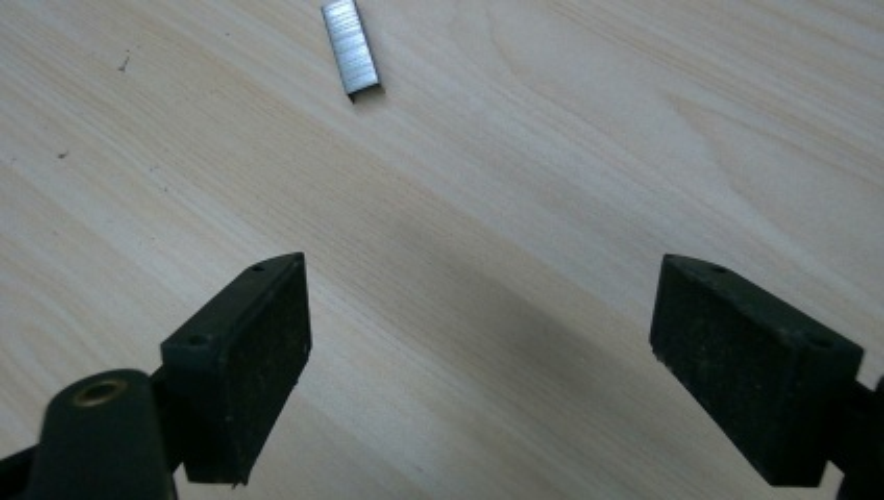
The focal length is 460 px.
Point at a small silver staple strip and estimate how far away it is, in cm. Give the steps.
Pixel: (359, 78)
Edges: (334, 53), (366, 43)
Size in pixels = √((366 - 334)² + (53 - 43)²) = 34 px
Physical size ≈ 1.2 cm
Distance from the camera = focal length · physical size / size in pixels = 460 · 1.2 / 34 = 16.2 cm
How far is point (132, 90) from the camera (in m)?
0.17
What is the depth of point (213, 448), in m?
0.07
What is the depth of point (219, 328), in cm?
6.8
